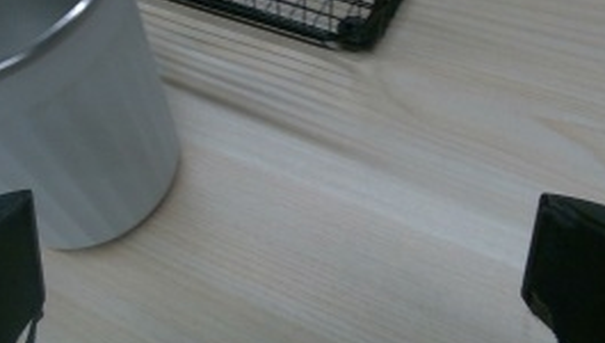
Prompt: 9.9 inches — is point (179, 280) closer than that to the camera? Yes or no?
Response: yes

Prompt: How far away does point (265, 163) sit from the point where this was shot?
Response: Roughly 20.7 centimeters.

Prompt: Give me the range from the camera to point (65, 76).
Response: 11.9 centimeters from the camera.

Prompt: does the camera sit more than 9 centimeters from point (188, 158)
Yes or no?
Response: yes

